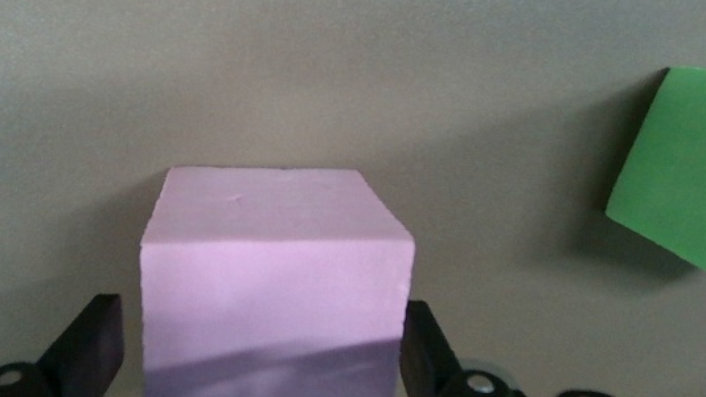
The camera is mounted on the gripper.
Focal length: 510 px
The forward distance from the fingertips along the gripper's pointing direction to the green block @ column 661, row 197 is 1.3 cm.
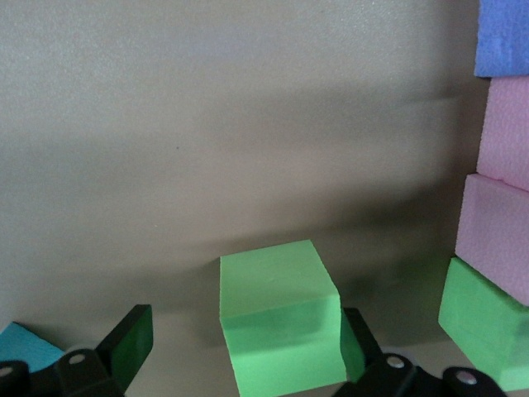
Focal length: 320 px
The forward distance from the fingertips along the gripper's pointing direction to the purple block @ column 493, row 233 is 2.6 cm.
